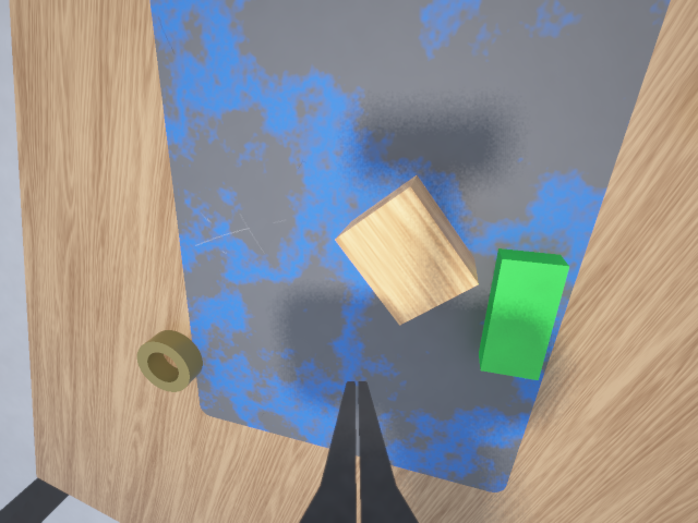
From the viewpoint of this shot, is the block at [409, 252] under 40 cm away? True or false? True
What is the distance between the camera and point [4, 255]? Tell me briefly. Roughly 137.4 cm from the viewpoint.
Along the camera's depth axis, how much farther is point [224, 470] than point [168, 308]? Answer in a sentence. Point [224, 470] is 6.5 cm farther back.
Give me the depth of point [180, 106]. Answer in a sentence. I'd estimate 25.3 cm.
